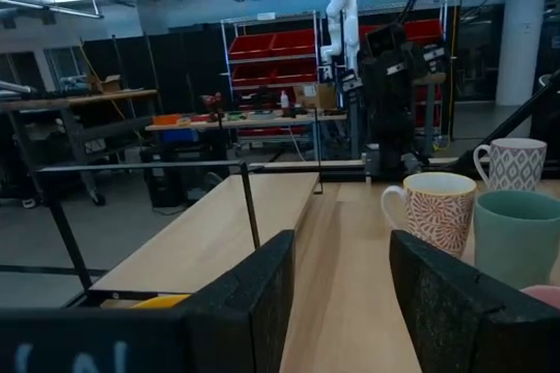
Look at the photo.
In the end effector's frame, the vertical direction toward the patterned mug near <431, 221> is down.
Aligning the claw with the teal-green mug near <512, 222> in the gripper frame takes 18 cm to the right and 9 cm down.
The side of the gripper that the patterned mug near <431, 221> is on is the right.
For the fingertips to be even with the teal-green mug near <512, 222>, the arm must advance 20 cm.
